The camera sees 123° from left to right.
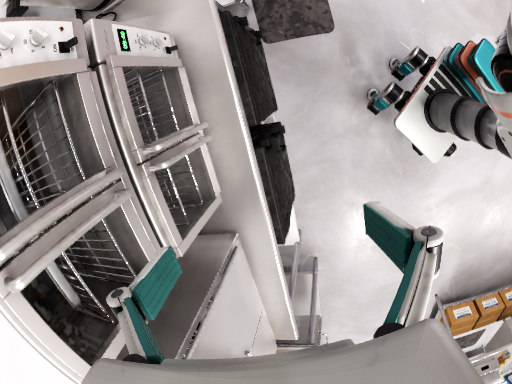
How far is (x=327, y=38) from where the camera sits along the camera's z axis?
3.967ft

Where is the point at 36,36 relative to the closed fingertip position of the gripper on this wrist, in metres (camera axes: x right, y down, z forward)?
(-0.317, -0.254, 0.011)

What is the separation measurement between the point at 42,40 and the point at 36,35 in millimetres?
14

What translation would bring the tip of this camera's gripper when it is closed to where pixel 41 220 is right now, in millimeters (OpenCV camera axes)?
(-240, -5, 14)

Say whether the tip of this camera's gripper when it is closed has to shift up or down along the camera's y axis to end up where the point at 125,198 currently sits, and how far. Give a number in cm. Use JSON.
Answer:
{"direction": "up", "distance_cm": 2.6}

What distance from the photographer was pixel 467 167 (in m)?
1.29

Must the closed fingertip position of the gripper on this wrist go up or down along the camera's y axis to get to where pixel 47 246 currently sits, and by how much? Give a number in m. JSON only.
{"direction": "down", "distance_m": 0.032}

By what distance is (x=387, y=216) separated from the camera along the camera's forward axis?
0.418ft

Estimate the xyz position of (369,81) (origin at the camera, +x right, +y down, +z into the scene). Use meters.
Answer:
(0.709, -0.690, 1.265)

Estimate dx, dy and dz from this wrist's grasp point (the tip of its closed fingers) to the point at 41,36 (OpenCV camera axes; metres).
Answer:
(-0.309, -0.254, 0.015)

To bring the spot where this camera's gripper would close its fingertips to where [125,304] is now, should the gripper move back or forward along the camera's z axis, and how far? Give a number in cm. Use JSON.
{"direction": "back", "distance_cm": 5.9}

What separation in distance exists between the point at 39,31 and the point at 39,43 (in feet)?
0.07

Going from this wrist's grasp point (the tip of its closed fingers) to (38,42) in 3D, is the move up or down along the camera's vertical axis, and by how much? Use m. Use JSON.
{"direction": "up", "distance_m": 0.250}

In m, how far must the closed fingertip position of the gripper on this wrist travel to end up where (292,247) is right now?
1.84

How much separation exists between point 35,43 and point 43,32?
0.067 ft

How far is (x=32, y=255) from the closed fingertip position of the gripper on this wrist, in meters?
0.28

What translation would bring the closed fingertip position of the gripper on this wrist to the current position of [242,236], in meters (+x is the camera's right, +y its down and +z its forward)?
(-0.056, 0.122, 0.666)

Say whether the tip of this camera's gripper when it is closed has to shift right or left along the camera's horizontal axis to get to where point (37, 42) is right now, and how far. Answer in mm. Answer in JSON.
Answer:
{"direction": "left", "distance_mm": 321}

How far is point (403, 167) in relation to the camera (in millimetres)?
1441

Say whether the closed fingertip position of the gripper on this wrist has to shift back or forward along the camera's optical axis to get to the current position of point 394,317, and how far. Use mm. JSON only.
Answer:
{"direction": "back", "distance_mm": 107}
